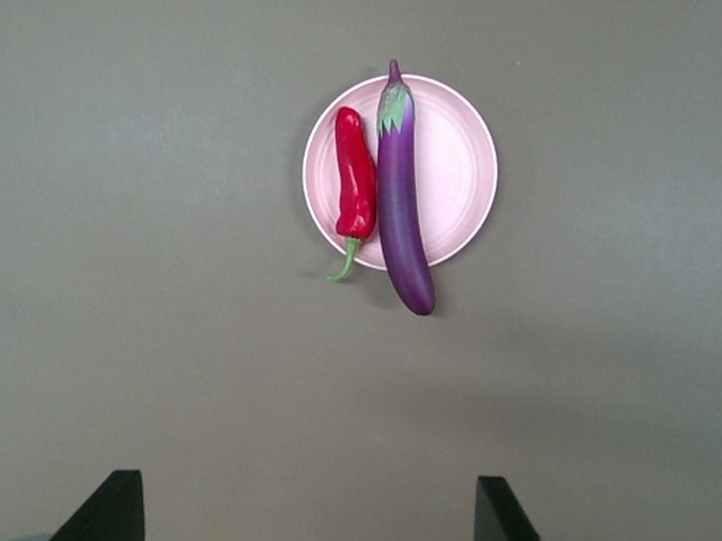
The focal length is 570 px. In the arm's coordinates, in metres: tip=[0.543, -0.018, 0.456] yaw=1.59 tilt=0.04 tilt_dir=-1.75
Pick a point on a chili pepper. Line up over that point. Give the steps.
Chili pepper: pixel (356, 223)
Spot straight below the gripper: (353, 317)
Gap right in the image ~ 0.006 m
Gap up in the image ~ 0.101 m
Image right, in the arm's axes = (cos(yaw), sin(yaw)) = (cos(1.59), sin(1.59)) = (-0.019, 1.000)
Image up, in the arm's axes = (-sin(yaw), cos(yaw)) = (-1.000, -0.019)
Move = gap right * image right + gap up * image up = 0.006 * (-0.019, 1.000) + 0.101 * (-1.000, -0.019) = (-0.101, 0.004) m
New position = tip + move = (0.543, -0.018) + (-0.101, 0.004) = (0.442, -0.014) m
Length of the move = sqrt((-0.101)**2 + 0.004**2) = 0.101 m
Lined up already (within 0.02 m)? 0.101 >= 0.02, so no
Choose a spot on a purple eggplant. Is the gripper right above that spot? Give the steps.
Purple eggplant: pixel (397, 216)
Spot straight below the gripper: (353, 317)
Gap right in the image ~ 0.046 m
Gap up in the image ~ 0.106 m
Image right, in the arm's axes = (cos(yaw), sin(yaw)) = (cos(1.59), sin(1.59)) = (-0.019, 1.000)
Image up, in the arm's axes = (-sin(yaw), cos(yaw)) = (-1.000, -0.019)
Move = gap right * image right + gap up * image up = 0.046 * (-0.019, 1.000) + 0.106 * (-1.000, -0.019) = (-0.107, 0.044) m
New position = tip + move = (0.543, -0.018) + (-0.107, 0.044) = (0.436, 0.026) m
Length of the move = sqrt((-0.107)**2 + 0.044**2) = 0.116 m
Lined up (within 0.02 m)? 0.116 >= 0.02, so no
